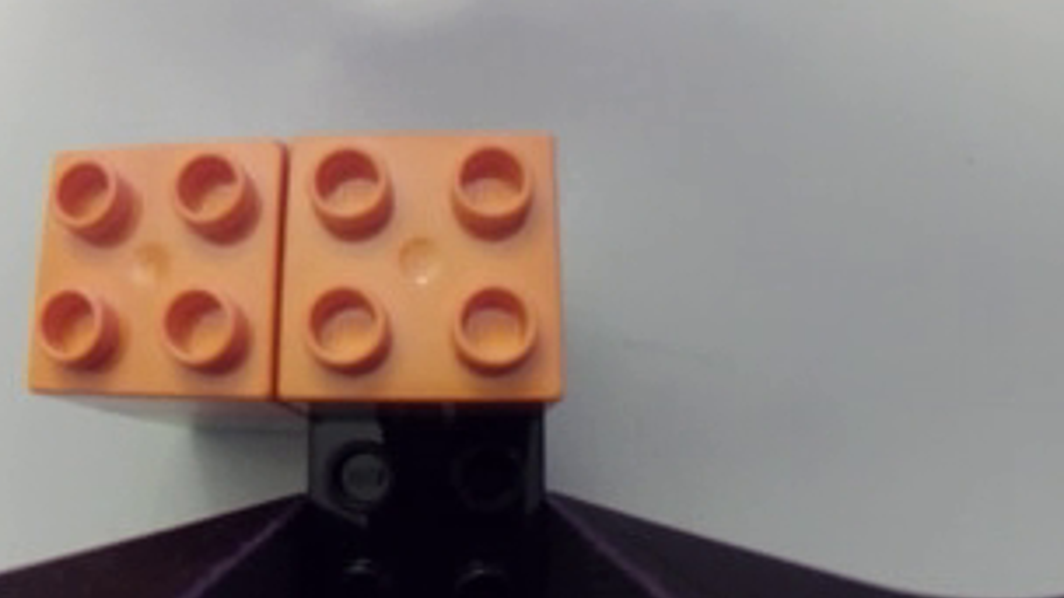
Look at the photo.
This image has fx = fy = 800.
Q: What does the orange brick at [421, 309] measure across?
A: 0.030 m.
Q: So how far away from us is the orange brick at [421, 309] in this picture?
A: 0.087 m.
